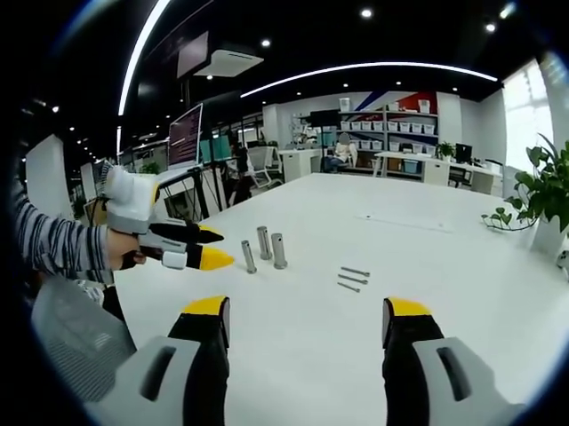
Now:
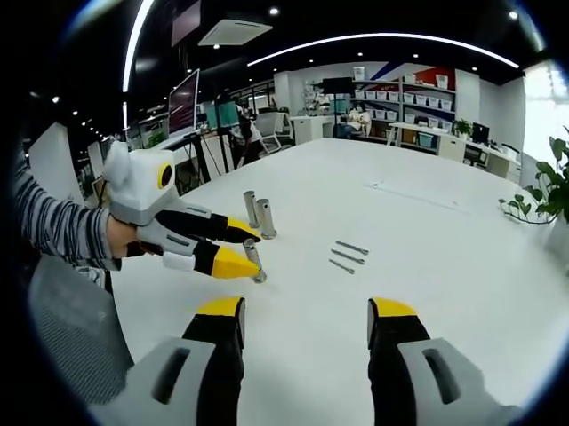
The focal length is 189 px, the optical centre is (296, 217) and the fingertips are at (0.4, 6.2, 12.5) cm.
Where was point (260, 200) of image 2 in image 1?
[273, 234]
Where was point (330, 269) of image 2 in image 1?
[337, 290]
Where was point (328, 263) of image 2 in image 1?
[336, 285]
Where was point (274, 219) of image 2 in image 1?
[285, 251]
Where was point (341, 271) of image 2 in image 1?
[347, 291]
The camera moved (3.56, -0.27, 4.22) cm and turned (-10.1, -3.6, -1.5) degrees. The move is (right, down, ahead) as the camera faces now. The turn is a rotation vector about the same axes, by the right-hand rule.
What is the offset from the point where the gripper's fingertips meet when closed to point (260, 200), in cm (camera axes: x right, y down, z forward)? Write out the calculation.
In image 1: (273, 234)
Lens distortion: small
Without the rotation = (273, 234) rotated by (10.1, 3.6, 1.5) degrees = (285, 200)
Parallax in x = 285 − 260 = 25 px
Pixels from centre = 285 − 296 = -11 px
Depth = (focal length × move right − pixels from centre × move ahead) ÷ parallax = (189 × 3.56 − (-11) × 4.22) ÷ 25 = (672.84 − (-46.42)) ÷ 25 = 719.26 ÷ 25 = 28.8 cm
Right of the camera = (x − centre x) × depth ÷ focal length = (260 − 296) × 28.8 ÷ 189 = -5.5 cm
Down from the camera = (y − centre y) × depth ÷ focal length = (200 − 217) × 28.8 ÷ 189 = -2.6 cm
From the fingertips = (right, down, depth) − fingertips = (-5.5, -2.6, 28.8) − (0.4, 6.2, 12.5) = (-5.9, -8.8, 16.3) cm
Between the fingers? no
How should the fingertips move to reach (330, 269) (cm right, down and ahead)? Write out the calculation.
In image 1: (337, 290)
Lens distortion: too large to triangulate
Depth ≈ 23.9 cm
Right of the camera ≈ 4.5 cm
Down from the camera ≈ 6.9 cm
From the fingertips = (right, down, depth) − fingertips = (4.5, 6.9, 23.9) − (0.4, 6.2, 12.5) = (4.1, 0.7, 11.4) cm
Between the fingers? no
